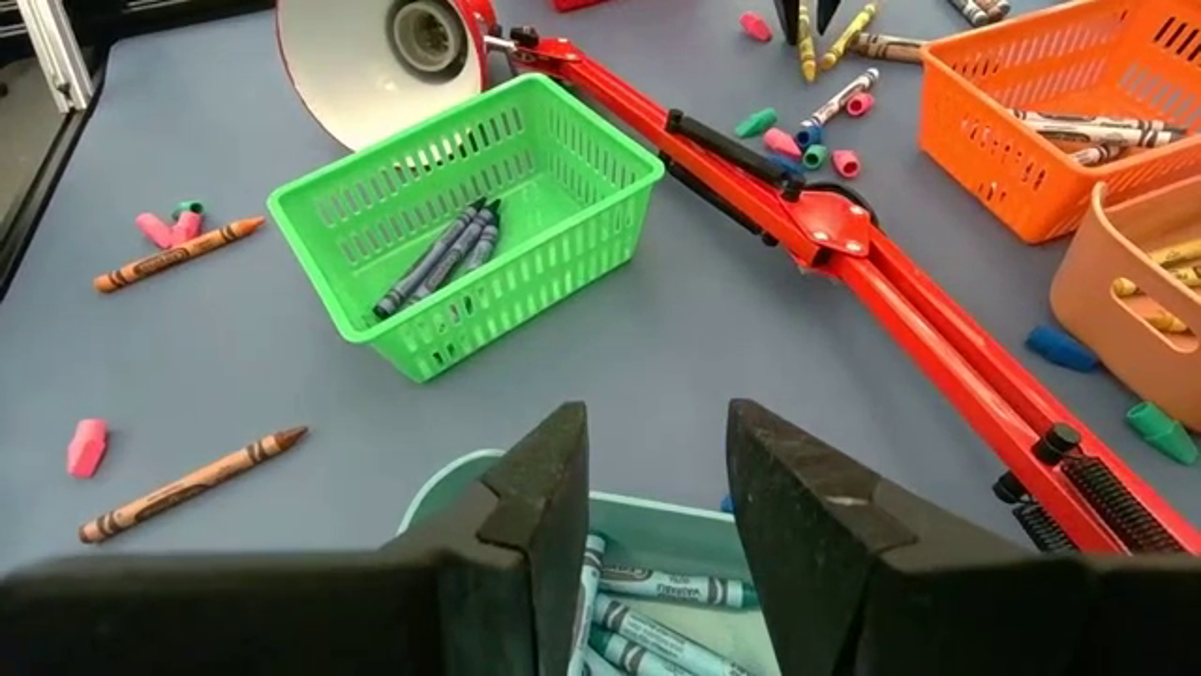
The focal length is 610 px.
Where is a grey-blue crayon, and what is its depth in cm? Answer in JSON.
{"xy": [402, 290], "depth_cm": 30.3}
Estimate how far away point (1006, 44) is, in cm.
31.8
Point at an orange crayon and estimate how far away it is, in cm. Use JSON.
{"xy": [115, 522], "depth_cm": 24.4}
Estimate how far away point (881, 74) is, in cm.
39.2
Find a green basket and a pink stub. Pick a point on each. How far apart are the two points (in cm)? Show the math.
Green basket: at (518, 147), depth ≈ 33.9 cm
Pink stub: at (85, 451), depth ≈ 26.3 cm
Difference in the image plane ≈ 23.7 cm
Depth difference = 33.9 - 26.3 = 7.6 cm
Distance = √(difference in the image plane² + depth difference²) = √(23.7² + 7.6²) = 24.9 cm
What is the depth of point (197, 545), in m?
0.24
